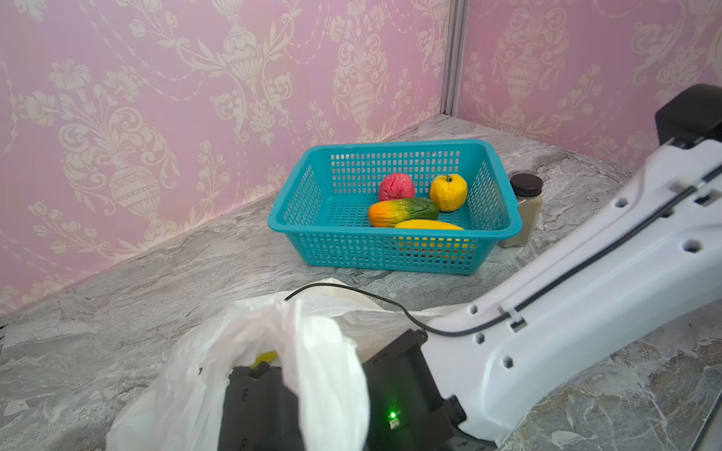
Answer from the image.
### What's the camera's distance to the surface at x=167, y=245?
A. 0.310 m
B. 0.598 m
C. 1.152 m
B

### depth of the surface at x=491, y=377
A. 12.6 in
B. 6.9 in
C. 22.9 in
B

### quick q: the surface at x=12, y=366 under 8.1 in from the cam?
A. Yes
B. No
B

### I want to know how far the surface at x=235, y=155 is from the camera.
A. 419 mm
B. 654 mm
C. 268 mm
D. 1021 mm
B

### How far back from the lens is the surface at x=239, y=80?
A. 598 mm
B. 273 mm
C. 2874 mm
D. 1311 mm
A

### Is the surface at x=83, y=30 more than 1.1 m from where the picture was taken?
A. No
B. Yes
A

